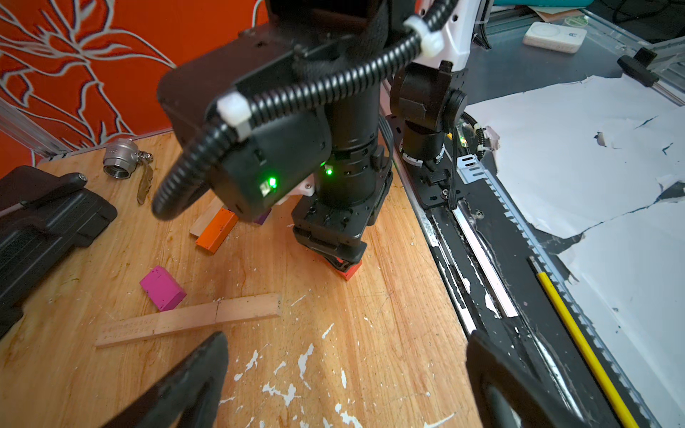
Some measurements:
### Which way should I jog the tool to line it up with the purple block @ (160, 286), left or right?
left

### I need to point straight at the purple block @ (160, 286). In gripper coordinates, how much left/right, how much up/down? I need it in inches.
9.7 to the left / 5.7 down

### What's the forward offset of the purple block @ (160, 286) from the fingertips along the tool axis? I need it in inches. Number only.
7.0

